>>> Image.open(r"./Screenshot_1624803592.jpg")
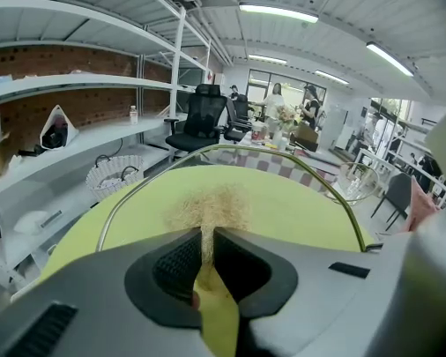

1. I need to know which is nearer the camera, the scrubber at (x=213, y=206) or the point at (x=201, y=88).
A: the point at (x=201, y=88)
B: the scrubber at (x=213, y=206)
B
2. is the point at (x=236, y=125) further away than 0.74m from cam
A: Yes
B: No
A
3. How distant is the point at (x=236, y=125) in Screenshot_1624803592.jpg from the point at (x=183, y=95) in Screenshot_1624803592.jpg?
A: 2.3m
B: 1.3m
B
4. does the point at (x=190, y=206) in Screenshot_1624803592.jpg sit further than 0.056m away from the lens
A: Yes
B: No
A
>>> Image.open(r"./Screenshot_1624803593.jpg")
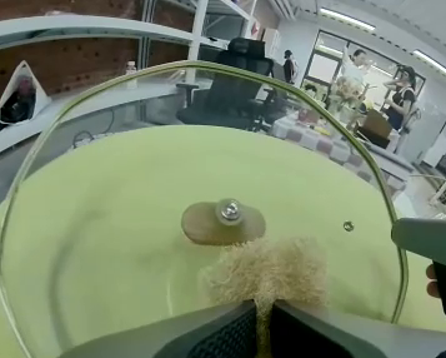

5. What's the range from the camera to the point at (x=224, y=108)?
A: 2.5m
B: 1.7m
B
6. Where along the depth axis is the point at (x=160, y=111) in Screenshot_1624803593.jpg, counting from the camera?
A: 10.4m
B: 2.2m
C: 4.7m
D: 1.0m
B
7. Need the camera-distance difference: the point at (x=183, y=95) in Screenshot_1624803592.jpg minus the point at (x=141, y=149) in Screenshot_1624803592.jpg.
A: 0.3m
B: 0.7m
B
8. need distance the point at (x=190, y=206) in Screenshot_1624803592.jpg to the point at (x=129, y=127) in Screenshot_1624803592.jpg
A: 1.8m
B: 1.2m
B
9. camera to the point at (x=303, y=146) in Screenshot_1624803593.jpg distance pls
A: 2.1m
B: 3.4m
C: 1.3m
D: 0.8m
D
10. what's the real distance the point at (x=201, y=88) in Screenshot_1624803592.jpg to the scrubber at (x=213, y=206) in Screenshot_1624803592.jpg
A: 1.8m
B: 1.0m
A
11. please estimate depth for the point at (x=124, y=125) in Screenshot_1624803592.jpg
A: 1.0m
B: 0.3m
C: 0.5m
A
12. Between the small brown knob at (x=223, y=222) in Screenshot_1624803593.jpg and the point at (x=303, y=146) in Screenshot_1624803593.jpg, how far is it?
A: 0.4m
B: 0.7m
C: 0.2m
B
